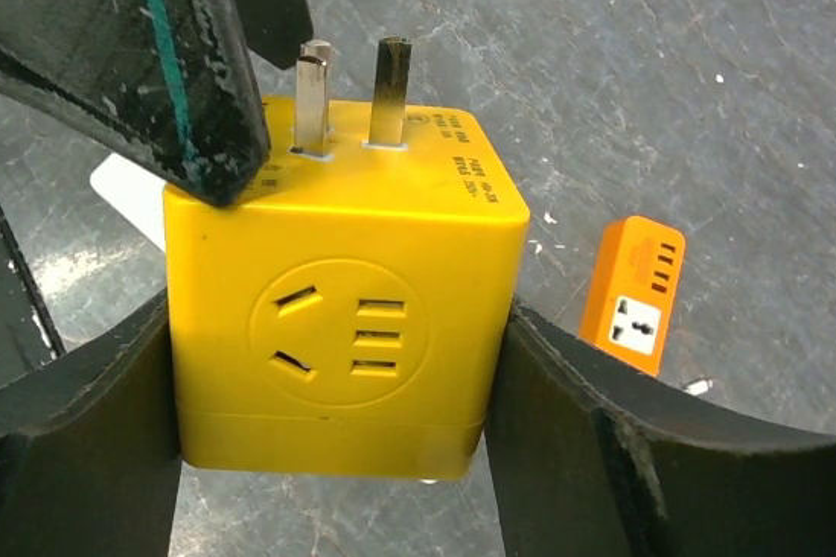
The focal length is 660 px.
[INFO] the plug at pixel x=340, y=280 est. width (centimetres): 5.6
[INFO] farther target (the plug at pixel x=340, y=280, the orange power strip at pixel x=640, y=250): orange power strip
